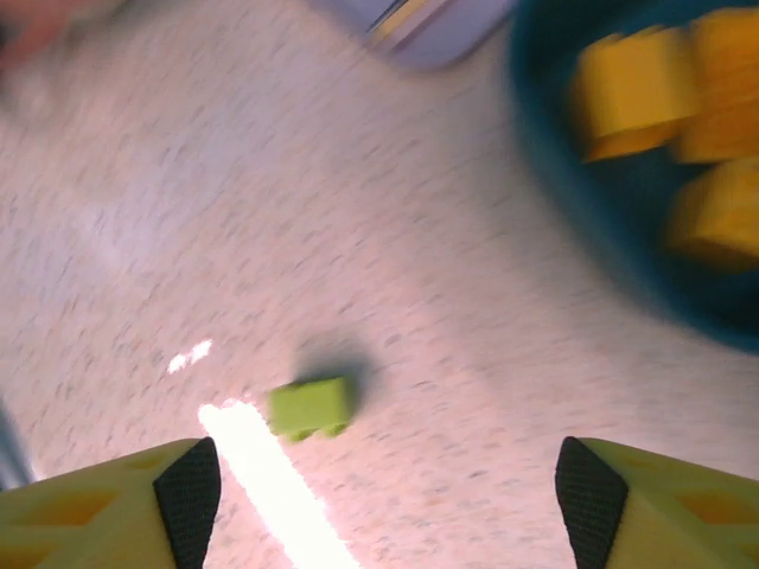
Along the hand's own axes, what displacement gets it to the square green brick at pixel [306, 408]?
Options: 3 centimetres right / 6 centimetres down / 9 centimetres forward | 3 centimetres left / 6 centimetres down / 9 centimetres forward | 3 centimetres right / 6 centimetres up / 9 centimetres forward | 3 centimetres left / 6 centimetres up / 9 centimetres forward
3 centimetres left / 6 centimetres down / 9 centimetres forward
